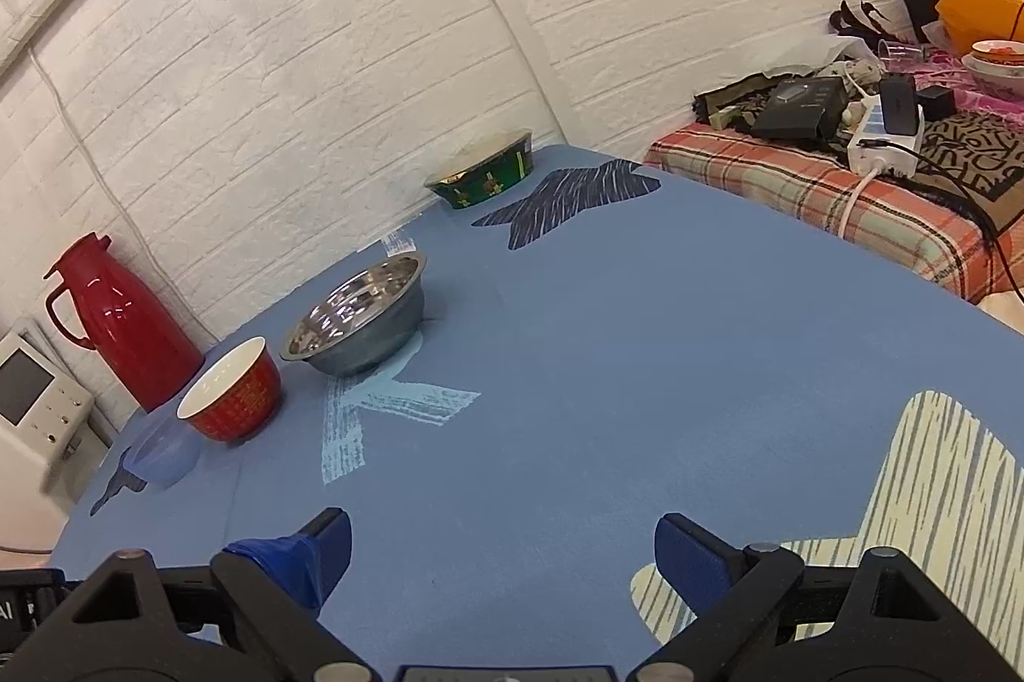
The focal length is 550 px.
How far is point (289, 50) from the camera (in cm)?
65.9
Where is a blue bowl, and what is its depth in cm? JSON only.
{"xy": [163, 456], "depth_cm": 51.4}
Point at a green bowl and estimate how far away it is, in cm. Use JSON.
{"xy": [499, 163], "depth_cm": 66.5}
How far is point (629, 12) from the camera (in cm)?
72.8
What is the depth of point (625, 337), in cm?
30.8
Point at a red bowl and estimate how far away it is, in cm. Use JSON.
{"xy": [233, 396], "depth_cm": 41.3}
